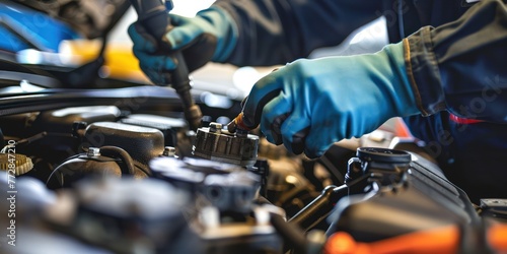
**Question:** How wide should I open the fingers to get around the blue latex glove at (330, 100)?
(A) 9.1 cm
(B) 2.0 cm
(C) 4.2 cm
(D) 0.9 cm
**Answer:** A

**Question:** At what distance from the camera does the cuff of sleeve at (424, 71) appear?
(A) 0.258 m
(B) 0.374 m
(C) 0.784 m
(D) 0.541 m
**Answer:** C

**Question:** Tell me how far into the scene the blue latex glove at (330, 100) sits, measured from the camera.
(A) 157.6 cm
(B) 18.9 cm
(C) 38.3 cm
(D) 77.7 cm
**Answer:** D

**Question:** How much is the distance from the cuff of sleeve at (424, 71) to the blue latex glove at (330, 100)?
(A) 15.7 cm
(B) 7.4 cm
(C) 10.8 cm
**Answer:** C

